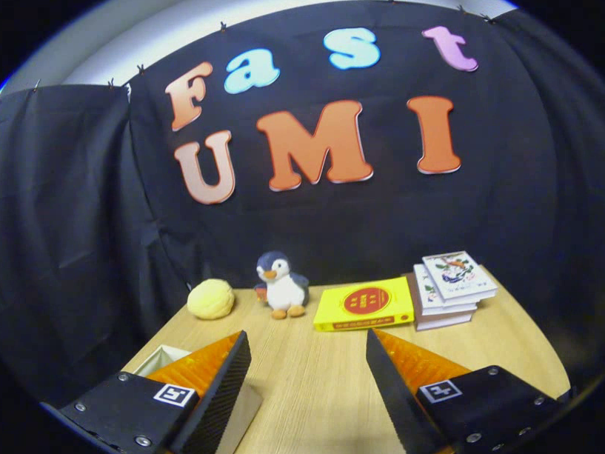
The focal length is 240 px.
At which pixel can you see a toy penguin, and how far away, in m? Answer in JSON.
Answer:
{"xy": [282, 286], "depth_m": 0.689}

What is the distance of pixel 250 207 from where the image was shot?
3.012 feet

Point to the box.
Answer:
(239, 424)

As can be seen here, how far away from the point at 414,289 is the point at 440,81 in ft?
2.621

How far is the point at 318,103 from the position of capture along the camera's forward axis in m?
0.724

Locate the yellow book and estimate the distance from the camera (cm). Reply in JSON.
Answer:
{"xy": [363, 304], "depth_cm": 59.2}

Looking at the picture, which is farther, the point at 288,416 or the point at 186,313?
the point at 186,313

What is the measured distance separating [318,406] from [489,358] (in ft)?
1.274

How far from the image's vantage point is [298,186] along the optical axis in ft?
2.739

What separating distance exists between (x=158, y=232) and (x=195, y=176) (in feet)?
1.399

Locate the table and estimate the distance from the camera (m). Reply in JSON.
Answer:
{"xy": [313, 404], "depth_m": 0.354}

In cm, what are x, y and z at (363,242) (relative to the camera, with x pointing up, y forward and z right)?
(-6.1, 82.6, 21.4)

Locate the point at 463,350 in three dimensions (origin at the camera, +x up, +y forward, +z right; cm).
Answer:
(-31.4, 38.5, 36.3)

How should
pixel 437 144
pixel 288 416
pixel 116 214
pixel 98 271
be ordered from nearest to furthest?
pixel 288 416 < pixel 437 144 < pixel 98 271 < pixel 116 214

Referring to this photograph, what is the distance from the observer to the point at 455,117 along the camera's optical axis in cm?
61.0

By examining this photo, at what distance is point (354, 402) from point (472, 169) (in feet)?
2.723

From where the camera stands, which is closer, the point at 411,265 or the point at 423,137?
the point at 423,137

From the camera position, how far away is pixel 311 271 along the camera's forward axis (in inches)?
36.21

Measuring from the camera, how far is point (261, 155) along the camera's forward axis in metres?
0.840

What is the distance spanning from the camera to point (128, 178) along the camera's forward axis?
0.976m

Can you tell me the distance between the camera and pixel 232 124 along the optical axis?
830 millimetres
